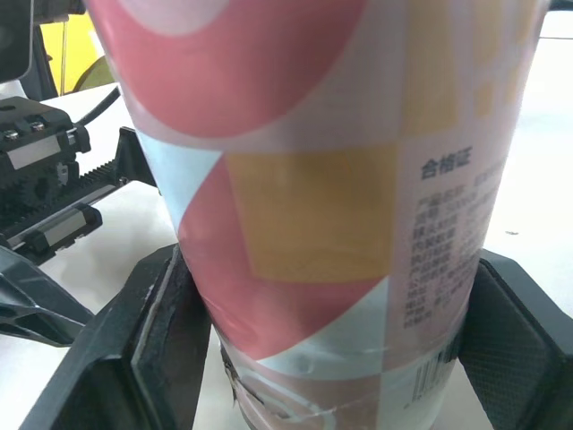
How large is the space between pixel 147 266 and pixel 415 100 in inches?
2.27

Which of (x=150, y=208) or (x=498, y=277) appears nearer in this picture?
(x=498, y=277)

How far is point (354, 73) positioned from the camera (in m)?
0.038

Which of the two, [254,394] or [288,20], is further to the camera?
[254,394]

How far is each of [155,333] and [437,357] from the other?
0.167ft

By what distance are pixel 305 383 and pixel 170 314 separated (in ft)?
0.087

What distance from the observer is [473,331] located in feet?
0.235

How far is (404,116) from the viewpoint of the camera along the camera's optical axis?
0.042 m

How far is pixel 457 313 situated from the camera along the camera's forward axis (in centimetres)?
6.3

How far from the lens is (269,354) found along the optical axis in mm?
60

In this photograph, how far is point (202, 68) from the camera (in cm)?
4.0

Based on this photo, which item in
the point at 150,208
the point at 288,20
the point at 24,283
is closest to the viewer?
the point at 288,20

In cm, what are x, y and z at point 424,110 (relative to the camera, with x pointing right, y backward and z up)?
(1.6, -4.2, 1.3)

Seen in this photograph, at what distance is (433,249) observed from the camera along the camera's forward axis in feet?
0.173

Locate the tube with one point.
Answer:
(332, 179)

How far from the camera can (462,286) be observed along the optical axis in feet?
0.197

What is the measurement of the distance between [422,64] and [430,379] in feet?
0.187

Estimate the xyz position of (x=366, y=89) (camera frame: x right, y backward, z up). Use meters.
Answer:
(0.009, -0.039, 0.014)
